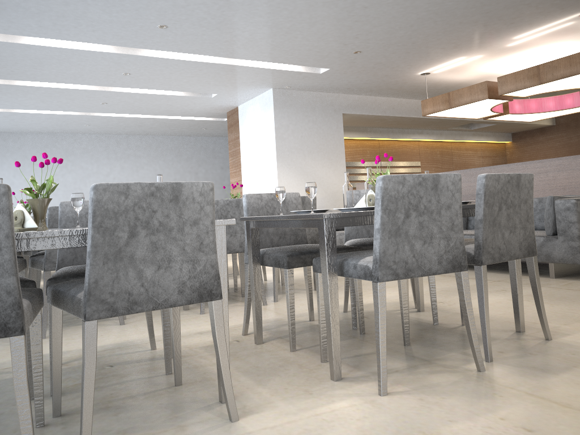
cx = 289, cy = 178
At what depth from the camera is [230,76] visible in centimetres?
674

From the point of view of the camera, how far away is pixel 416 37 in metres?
5.58

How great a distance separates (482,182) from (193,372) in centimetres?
144

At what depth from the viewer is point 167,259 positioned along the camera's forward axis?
151 centimetres

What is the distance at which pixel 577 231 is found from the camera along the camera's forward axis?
3745 mm

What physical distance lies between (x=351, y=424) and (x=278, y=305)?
200cm

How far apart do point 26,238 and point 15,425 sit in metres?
0.69

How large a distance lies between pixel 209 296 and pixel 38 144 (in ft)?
31.9

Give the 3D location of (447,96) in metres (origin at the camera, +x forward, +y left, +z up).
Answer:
(6.75, -2.13, 1.11)

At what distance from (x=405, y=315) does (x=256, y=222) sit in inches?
32.7

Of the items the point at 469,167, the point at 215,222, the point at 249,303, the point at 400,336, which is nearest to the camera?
the point at 215,222

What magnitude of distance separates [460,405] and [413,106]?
7.72 metres

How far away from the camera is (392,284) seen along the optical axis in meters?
4.15

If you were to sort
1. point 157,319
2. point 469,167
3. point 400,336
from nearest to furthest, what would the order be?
point 400,336 < point 157,319 < point 469,167

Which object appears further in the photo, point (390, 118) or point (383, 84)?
point (390, 118)

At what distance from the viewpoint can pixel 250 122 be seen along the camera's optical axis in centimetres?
820

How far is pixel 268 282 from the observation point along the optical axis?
4.64 metres

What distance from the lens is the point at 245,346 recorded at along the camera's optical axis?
2.47m

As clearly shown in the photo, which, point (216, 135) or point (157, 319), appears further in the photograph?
point (216, 135)

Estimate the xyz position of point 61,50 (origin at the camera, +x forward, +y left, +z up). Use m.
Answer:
(5.33, 2.43, 1.36)

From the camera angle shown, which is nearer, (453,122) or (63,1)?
(63,1)

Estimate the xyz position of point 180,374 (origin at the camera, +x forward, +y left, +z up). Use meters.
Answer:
(1.95, 0.42, -0.76)

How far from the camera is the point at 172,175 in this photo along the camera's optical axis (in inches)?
443
